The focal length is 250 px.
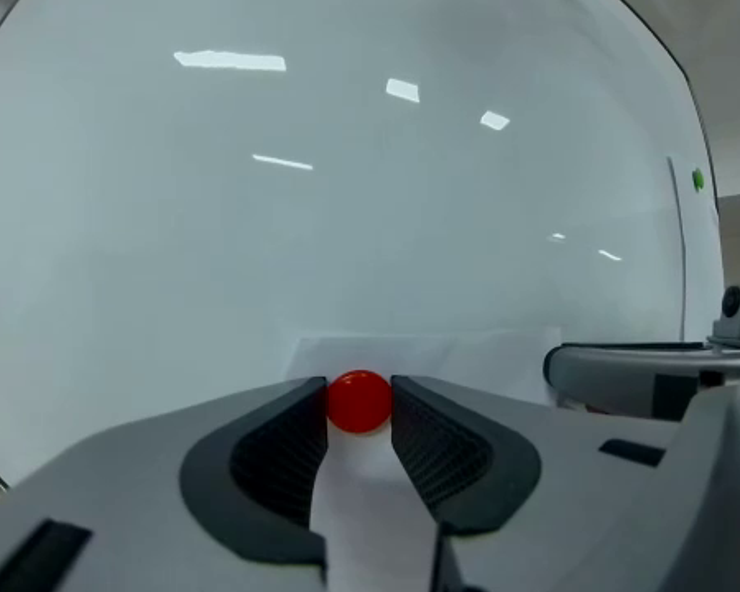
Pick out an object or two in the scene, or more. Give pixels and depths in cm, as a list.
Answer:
- round red magnet [360, 402]: 12.0 cm

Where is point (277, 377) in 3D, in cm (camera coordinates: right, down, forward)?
(-4.1, 3.7, 10.6)

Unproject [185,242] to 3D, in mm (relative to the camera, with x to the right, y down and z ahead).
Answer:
(-80, -21, 91)

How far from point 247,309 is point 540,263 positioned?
14.6 cm

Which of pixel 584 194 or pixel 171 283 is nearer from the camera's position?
pixel 171 283

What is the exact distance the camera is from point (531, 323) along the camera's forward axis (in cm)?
12.2

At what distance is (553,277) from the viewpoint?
4.77 inches

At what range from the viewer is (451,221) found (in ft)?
0.35

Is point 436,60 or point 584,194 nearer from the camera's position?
point 436,60

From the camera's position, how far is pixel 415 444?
0.335 ft

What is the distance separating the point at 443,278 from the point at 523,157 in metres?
0.08

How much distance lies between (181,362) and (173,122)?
0.11 meters

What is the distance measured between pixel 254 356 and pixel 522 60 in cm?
22.9

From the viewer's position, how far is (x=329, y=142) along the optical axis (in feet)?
0.31

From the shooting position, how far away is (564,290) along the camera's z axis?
12.4 cm

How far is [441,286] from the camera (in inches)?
4.37

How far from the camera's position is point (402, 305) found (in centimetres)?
10.9

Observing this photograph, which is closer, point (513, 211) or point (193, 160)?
point (193, 160)
